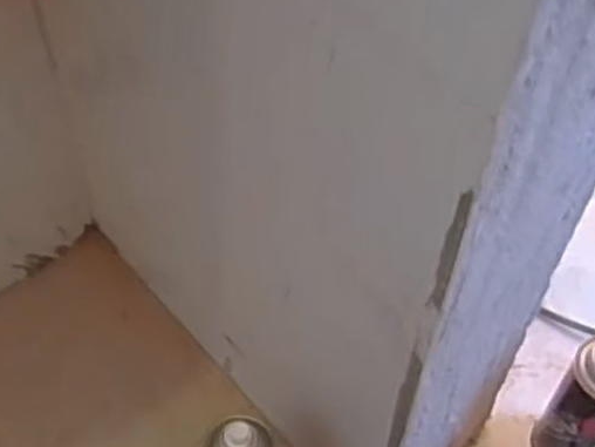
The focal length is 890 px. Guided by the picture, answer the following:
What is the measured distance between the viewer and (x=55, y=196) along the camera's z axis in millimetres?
964

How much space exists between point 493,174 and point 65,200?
639 mm

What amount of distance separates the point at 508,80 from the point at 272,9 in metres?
0.17

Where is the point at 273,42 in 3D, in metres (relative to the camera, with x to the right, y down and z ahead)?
(-0.014, -0.101, 0.518)

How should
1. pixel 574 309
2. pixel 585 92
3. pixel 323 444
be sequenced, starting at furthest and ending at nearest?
1. pixel 574 309
2. pixel 323 444
3. pixel 585 92

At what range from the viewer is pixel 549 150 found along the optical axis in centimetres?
47.9

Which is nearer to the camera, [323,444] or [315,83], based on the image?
[315,83]

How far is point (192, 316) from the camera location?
0.94m

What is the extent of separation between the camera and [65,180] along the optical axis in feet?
3.13

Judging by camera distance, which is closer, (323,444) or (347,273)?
(347,273)

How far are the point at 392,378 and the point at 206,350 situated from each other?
359 millimetres

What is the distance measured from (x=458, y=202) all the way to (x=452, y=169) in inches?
0.78

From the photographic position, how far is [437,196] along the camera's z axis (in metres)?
0.46

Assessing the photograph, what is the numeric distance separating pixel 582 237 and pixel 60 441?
25.20 inches

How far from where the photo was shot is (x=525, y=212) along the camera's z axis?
0.52 meters

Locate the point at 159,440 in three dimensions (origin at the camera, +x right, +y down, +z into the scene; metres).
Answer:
(-0.137, 0.216, 0.872)

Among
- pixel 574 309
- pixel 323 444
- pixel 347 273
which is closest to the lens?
pixel 347 273

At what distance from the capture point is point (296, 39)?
0.49 metres

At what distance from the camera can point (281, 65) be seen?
20.60 inches

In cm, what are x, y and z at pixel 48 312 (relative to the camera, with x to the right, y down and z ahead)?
(-27.6, 9.9, 98.2)

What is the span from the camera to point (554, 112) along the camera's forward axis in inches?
17.70

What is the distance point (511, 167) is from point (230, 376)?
53.1cm

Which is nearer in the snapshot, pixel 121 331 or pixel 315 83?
pixel 315 83
